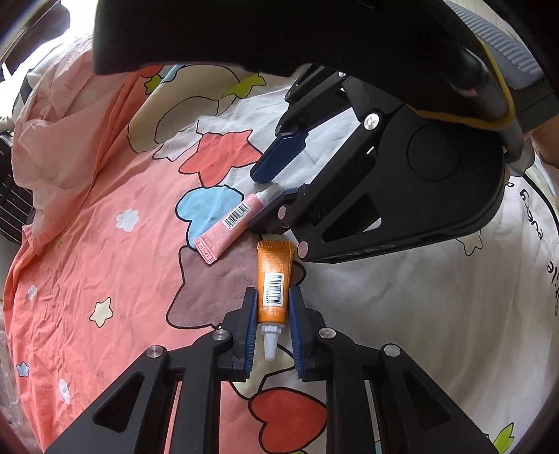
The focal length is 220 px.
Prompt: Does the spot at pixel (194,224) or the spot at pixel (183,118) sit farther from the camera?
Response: the spot at pixel (183,118)

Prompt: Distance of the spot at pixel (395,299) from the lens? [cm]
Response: 11.1 cm

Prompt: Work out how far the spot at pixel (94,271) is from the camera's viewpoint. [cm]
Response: 16.5 cm

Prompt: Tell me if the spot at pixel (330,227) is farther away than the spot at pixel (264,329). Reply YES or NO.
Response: NO

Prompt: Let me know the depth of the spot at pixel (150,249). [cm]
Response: 16.2 cm

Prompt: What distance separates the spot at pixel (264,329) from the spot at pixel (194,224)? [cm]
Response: 10.0 cm

